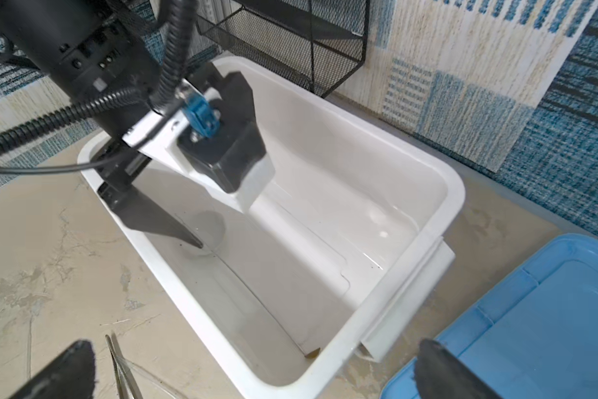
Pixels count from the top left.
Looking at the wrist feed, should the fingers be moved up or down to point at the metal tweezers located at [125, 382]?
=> In this camera frame, the fingers aim at the metal tweezers located at [125, 382] once they move down.
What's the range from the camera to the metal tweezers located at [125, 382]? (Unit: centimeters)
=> The camera is separated from the metal tweezers located at [125, 382] by 37.3 centimeters.
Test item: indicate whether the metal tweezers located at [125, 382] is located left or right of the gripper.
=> Compared with the jaws, the metal tweezers located at [125, 382] are off to the left.
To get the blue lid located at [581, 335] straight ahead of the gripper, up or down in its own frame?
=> In the gripper's frame, the vertical direction toward the blue lid located at [581, 335] is down.
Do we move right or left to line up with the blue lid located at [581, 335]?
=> To reach the blue lid located at [581, 335], the hand has to go right.
